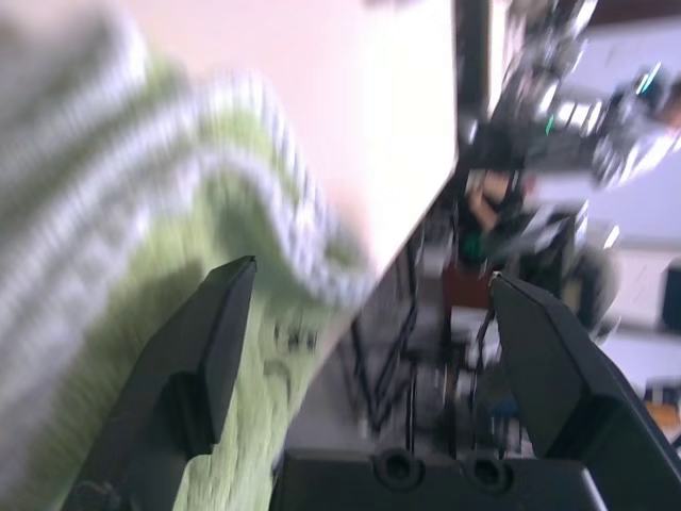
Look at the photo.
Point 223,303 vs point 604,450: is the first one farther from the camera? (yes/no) yes
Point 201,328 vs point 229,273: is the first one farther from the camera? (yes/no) no
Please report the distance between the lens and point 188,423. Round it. approximately 9 cm
